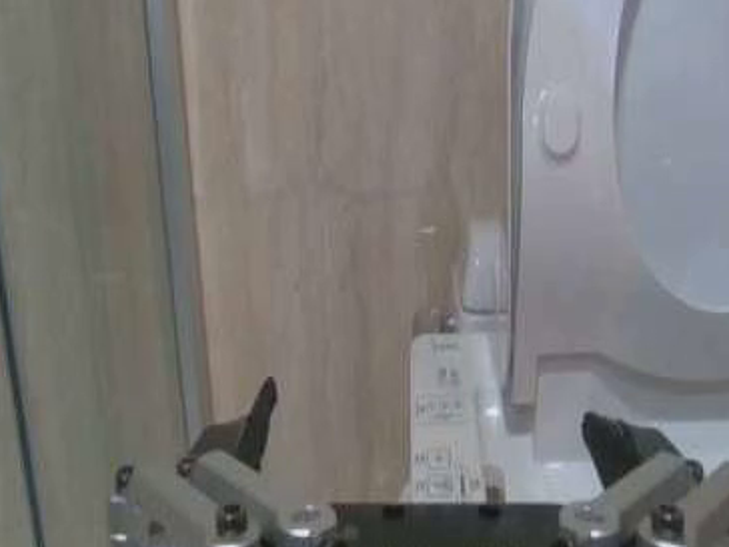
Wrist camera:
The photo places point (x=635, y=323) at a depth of 22.7 inches.
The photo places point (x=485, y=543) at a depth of 5.6 inches.
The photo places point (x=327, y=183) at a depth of 36.8 inches.
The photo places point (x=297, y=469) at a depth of 40.5 inches.
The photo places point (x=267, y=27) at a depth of 35.2 inches.
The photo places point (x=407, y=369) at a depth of 38.6 inches.
